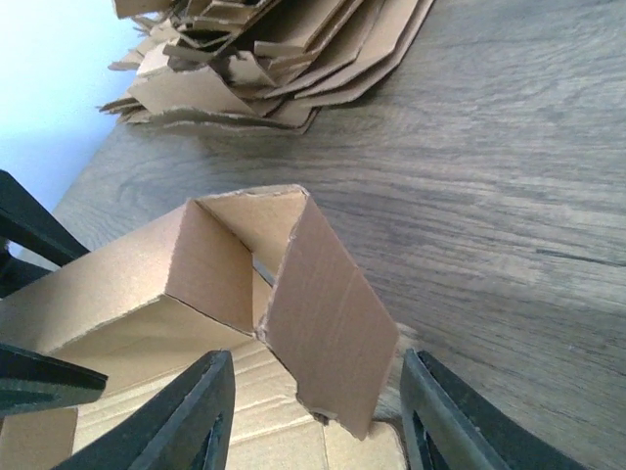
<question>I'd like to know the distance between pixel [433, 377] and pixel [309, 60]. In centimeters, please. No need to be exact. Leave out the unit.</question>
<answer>29</answer>
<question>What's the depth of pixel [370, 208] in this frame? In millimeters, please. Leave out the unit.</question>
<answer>230</answer>
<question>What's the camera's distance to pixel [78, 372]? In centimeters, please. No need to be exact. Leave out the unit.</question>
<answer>15</answer>
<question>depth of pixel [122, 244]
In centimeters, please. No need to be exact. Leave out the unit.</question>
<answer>15</answer>
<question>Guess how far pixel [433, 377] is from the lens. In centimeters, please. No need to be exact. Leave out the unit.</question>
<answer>8</answer>
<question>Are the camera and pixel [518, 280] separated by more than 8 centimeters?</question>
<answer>yes</answer>
